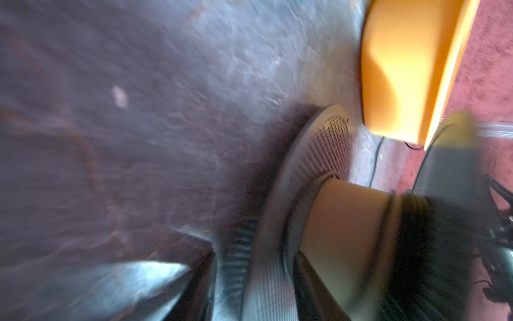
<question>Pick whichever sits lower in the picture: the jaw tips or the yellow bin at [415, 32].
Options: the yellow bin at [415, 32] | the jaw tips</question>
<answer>the jaw tips</answer>
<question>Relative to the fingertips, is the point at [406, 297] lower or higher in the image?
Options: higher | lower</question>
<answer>lower</answer>
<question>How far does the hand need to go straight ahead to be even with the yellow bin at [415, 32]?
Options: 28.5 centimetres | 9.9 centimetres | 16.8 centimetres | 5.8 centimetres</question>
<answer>9.9 centimetres</answer>
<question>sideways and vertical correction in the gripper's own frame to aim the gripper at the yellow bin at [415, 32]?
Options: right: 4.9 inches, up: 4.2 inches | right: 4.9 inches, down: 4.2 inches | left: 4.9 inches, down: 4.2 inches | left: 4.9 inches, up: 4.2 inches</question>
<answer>right: 4.9 inches, up: 4.2 inches</answer>
